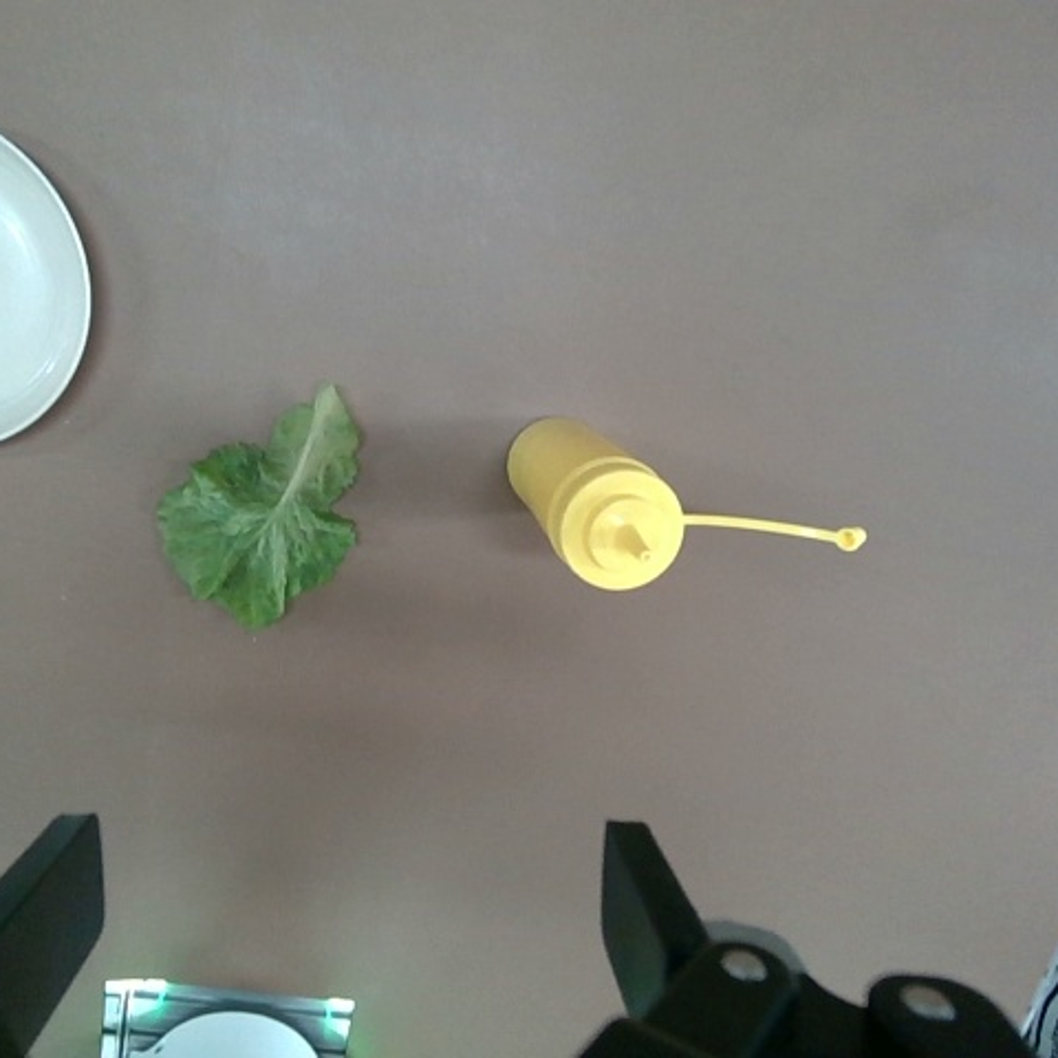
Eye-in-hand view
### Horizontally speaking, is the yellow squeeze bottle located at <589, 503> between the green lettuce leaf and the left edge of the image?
no

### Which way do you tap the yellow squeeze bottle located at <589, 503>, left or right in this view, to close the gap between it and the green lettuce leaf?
left

